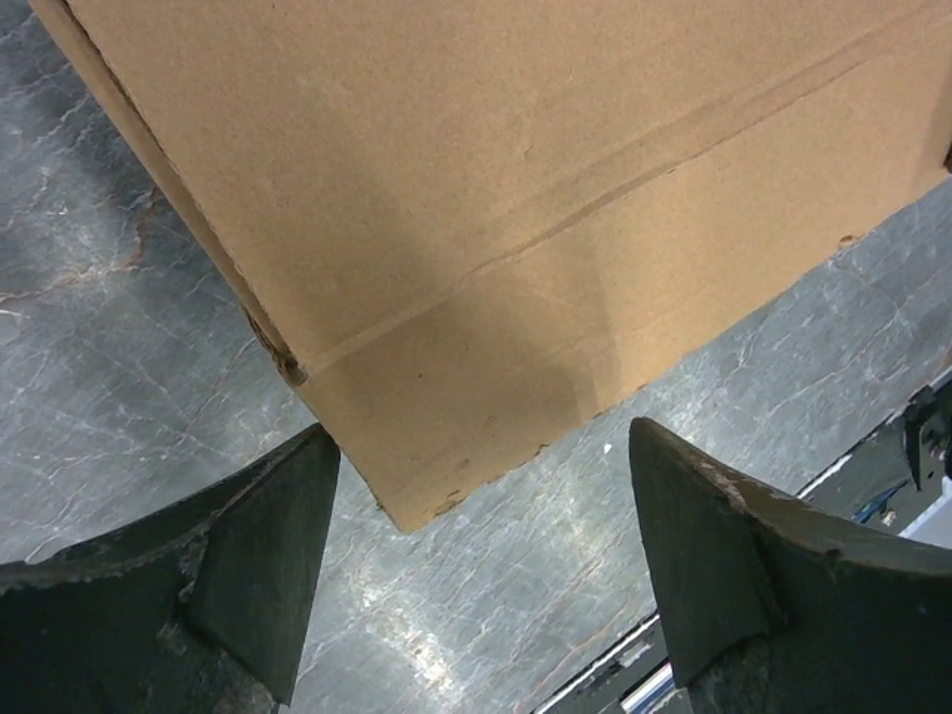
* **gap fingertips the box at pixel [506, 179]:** 6 cm
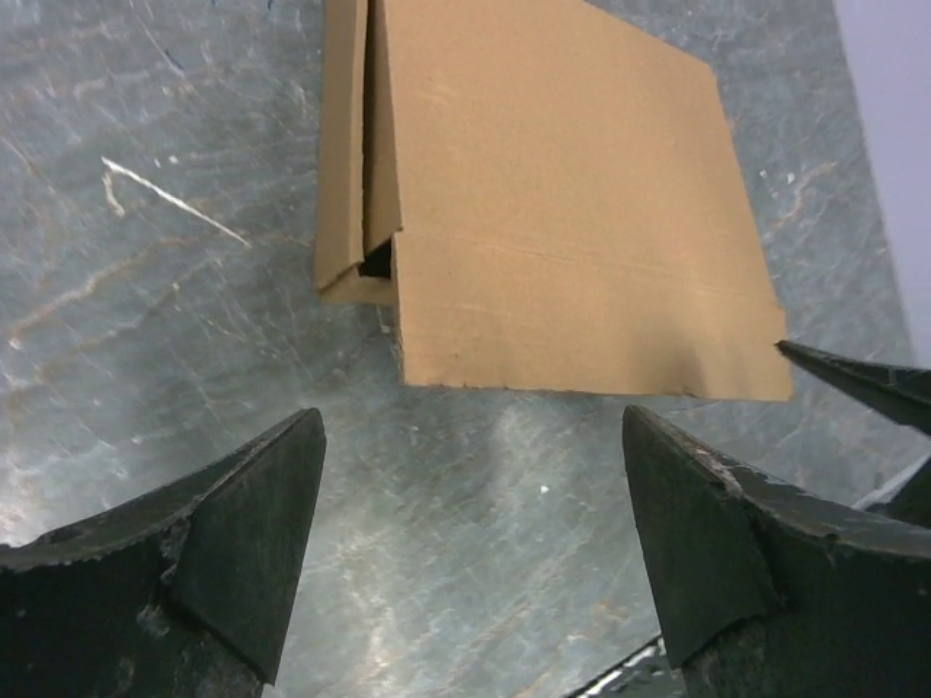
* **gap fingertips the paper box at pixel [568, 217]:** 15 cm
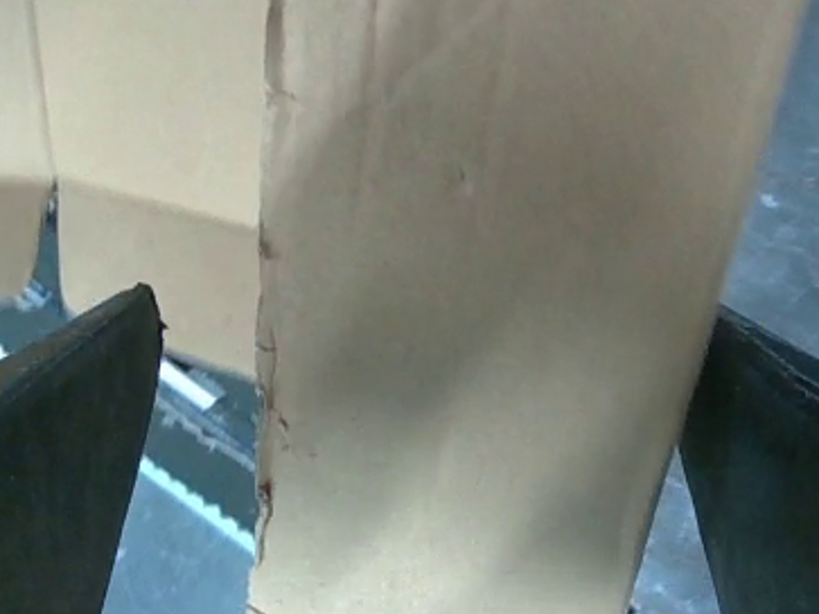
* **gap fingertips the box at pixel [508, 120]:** 5 cm
